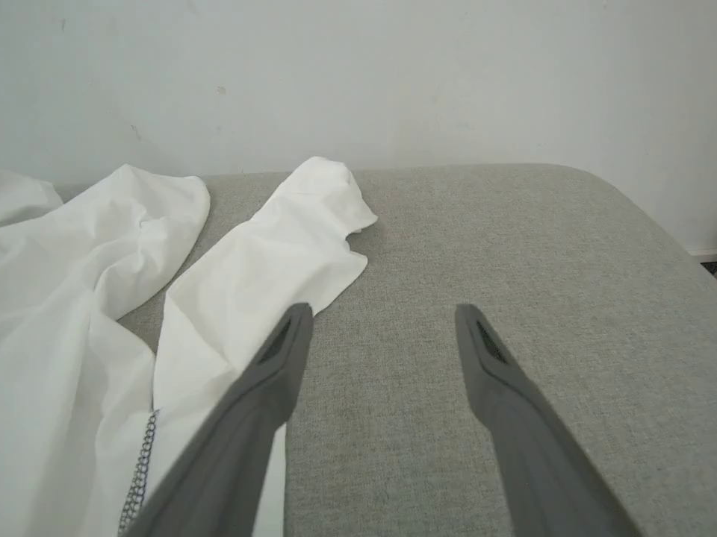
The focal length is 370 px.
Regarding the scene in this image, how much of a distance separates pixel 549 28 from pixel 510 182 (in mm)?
220

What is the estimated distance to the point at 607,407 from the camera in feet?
0.601

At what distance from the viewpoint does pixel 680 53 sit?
0.441m

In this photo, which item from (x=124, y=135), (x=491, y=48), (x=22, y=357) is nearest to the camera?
(x=22, y=357)

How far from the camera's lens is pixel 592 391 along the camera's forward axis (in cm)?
19.0

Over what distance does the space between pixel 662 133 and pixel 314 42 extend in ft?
1.723

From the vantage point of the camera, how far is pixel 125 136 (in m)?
0.503

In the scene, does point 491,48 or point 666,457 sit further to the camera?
point 491,48

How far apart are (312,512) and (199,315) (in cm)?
13.1

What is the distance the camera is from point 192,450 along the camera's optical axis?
0.216ft

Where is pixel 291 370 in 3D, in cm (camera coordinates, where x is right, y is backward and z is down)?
(-1.6, -8.8, 2.4)

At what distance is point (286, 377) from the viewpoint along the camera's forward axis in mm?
85

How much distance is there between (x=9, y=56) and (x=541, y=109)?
66.2 cm

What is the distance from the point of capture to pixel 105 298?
0.744 feet

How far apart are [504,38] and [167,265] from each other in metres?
0.448

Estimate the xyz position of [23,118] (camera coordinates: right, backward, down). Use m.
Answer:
(-0.428, -0.481, -0.192)

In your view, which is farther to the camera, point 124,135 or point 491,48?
point 124,135

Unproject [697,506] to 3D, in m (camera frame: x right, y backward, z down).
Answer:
(0.153, -0.149, 0.108)

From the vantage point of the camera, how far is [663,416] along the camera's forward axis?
17.9 cm

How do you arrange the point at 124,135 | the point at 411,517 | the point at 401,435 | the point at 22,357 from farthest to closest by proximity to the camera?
the point at 124,135
the point at 22,357
the point at 401,435
the point at 411,517

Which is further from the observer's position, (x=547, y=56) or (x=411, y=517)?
(x=547, y=56)

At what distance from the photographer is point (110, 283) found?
0.764ft

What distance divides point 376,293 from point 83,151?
50.4cm
